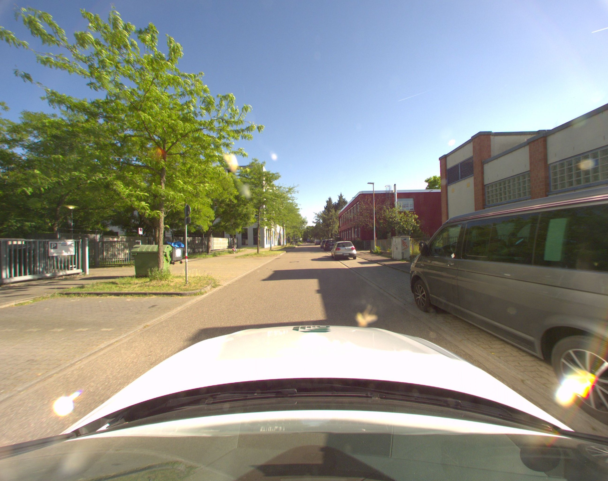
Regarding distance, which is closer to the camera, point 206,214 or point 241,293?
point 241,293

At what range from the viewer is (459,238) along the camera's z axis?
3.65 metres

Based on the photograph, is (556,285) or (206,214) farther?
(206,214)

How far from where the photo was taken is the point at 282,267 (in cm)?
1376

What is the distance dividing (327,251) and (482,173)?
21.9 metres

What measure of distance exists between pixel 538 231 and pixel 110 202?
2527cm

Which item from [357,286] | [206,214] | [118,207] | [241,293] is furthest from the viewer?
[118,207]

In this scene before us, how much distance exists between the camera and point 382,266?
12489mm

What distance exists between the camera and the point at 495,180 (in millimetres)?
9979

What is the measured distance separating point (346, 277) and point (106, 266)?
1497cm

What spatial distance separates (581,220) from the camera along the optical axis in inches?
79.6

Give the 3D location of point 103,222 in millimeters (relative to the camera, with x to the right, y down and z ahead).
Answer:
(-20614, -1620, 22864)

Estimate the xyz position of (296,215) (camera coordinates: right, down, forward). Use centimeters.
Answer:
(-313, -595, 5888)

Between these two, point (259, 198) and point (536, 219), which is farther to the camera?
point (259, 198)

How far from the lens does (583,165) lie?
22.9ft

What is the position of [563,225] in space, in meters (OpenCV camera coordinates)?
(2.44, -0.13, 2.17)

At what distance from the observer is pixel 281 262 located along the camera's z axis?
16670mm

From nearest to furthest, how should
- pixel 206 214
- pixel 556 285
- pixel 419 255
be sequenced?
pixel 556 285, pixel 419 255, pixel 206 214

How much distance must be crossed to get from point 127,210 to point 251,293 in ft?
65.8

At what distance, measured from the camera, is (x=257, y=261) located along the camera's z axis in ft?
59.7

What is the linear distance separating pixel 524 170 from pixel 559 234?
904 centimetres

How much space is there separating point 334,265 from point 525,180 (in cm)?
954

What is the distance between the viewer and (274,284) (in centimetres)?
829
